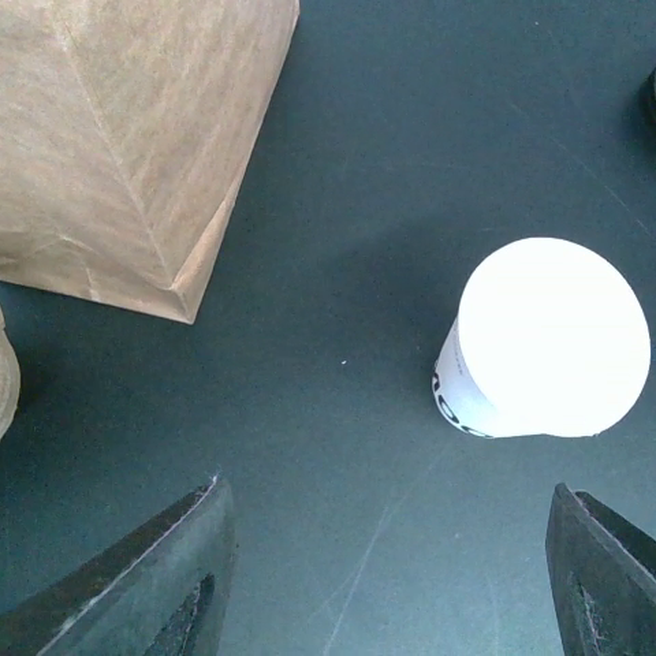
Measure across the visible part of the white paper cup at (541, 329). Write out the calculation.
Physical size ≈ 8.7 cm
Edges: (541, 238), (541, 433)
Size in pixels = 433 - 238 = 195 px
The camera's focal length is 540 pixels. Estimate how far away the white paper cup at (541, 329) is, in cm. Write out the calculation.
Depth = focal length × physical size / size in pixels = 540 × 8.7 / 195 = 24.1 cm
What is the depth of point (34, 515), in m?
0.275
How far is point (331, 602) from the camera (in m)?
0.283
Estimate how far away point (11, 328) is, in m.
0.303
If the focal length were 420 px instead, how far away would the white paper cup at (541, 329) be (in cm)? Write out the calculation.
Depth = focal length × physical size / size in pixels = 420 × 8.7 / 195 = 18.7 cm
